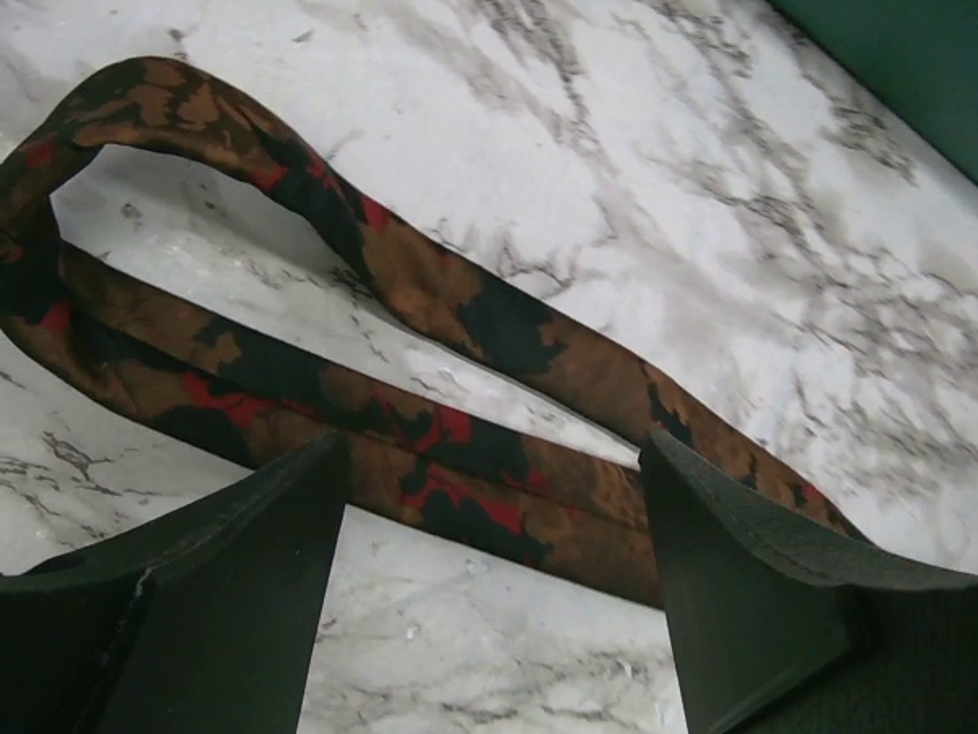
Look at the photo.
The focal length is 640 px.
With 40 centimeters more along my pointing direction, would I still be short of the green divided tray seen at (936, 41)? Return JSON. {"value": false}
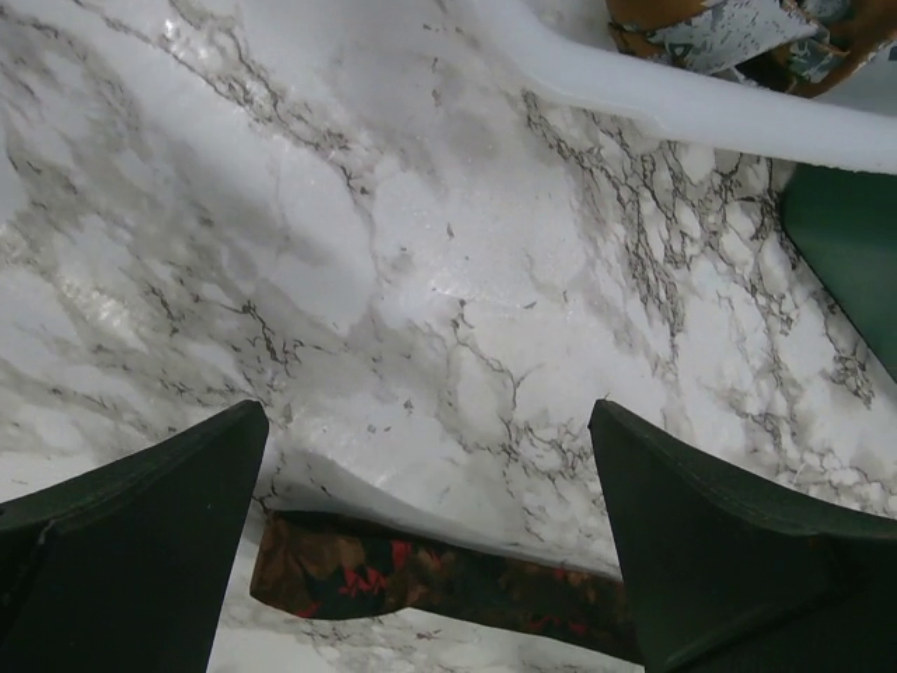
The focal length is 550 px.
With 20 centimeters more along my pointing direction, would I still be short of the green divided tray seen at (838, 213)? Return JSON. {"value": false}
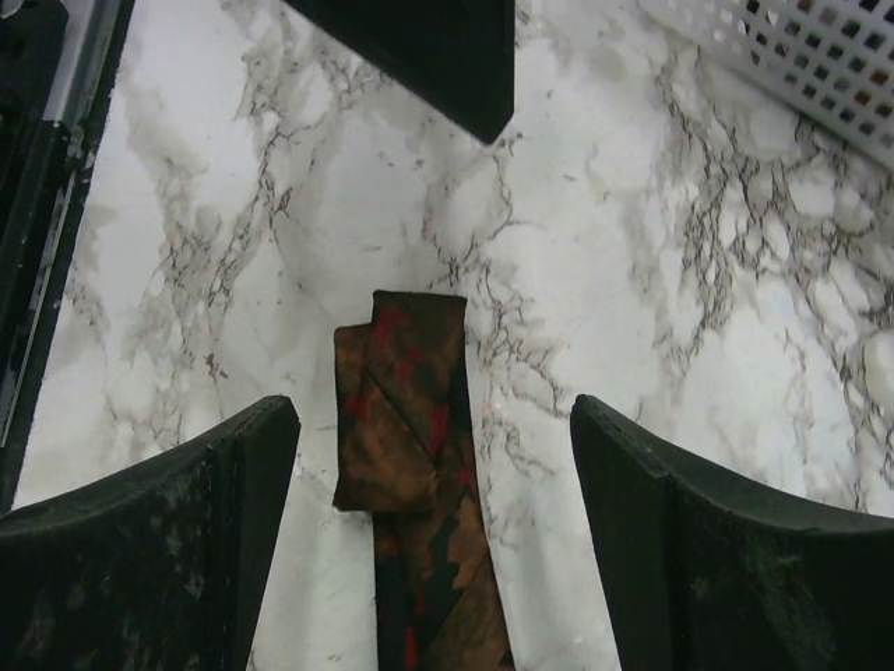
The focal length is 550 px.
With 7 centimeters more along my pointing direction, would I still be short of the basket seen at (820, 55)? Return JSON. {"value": true}
